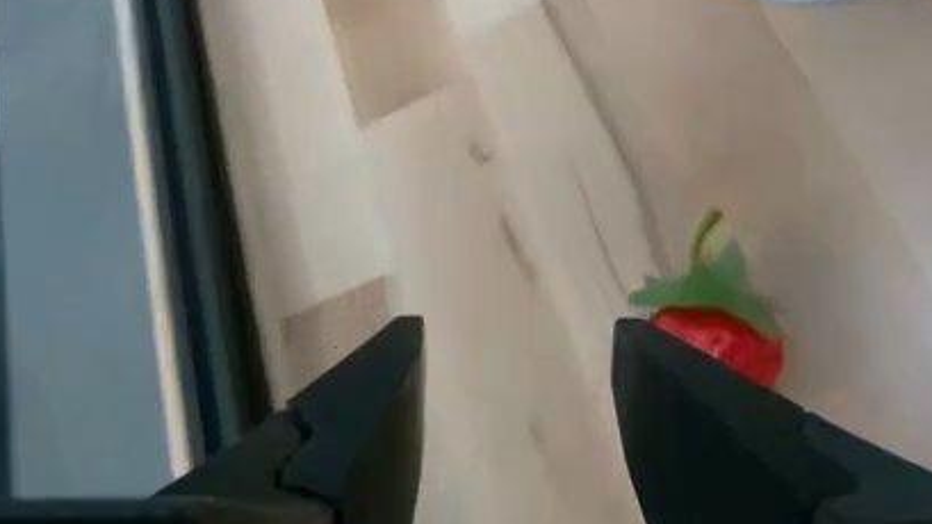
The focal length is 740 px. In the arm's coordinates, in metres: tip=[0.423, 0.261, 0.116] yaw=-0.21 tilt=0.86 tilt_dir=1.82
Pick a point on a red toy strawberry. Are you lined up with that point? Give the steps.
Red toy strawberry: at (712, 313)
Spot straight below the gripper: (669, 427)
Gap right in the picture: about 0.018 m
Gap up in the picture: about 0.021 m
Picture right, in the arm's axes = (cos(yaw), sin(yaw)) = (cos(-0.21), sin(-0.21)) = (0.978, -0.208)
Picture up, in the arm's axes = (-sin(yaw), cos(yaw)) = (0.208, 0.978)
Move = gap right * picture right + gap up * picture up = 0.018 * (0.978, -0.208) + 0.021 * (0.208, 0.978) = (0.022, 0.017) m
Goal = tip + move = (0.423, 0.261) + (0.022, 0.017) = (0.445, 0.278) m
Distance to move = sqrt(0.022^2 + 0.017^2) = 0.028 m
Lined up (within 0.02 m)? 0.028 >= 0.02, so no
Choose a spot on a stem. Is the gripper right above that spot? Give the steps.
Stem: at (712, 219)
Spot straight below the gripper: (669, 427)
Gap right in the picture: about 0.018 m
Gap up in the picture: about 0.054 m
Picture right, in the arm's axes = (cos(yaw), sin(yaw)) = (cos(-0.21), sin(-0.21)) = (0.978, -0.208)
Picture up, in the arm's axes = (-sin(yaw), cos(yaw)) = (0.208, 0.978)
Move = gap right * picture right + gap up * picture up = 0.018 * (0.978, -0.208) + 0.054 * (0.208, 0.978) = (0.029, 0.049) m
Goal = tip + move = (0.423, 0.261) + (0.029, 0.049) = (0.452, 0.310) m
Distance to move = sqrt(0.029^2 + 0.049^2) = 0.057 m
Lined up (within 0.02 m)? 0.057 >= 0.02, so no
